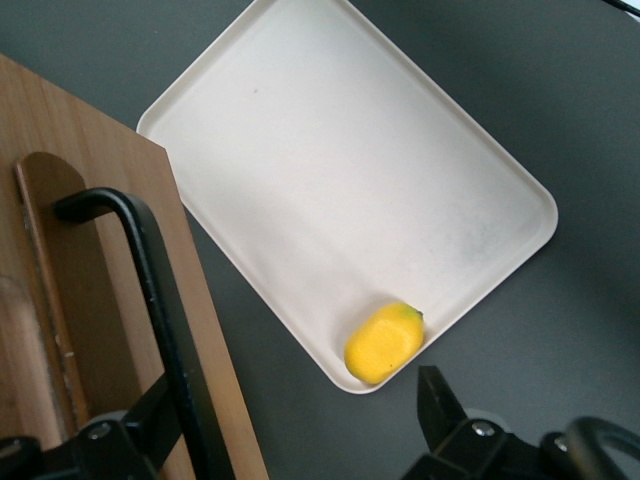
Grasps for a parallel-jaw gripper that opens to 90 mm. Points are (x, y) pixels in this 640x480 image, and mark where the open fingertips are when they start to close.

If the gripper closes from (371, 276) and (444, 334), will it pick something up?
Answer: No

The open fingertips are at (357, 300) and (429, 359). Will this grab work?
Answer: Yes

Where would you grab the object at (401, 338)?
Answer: [[358, 310], [410, 366]]

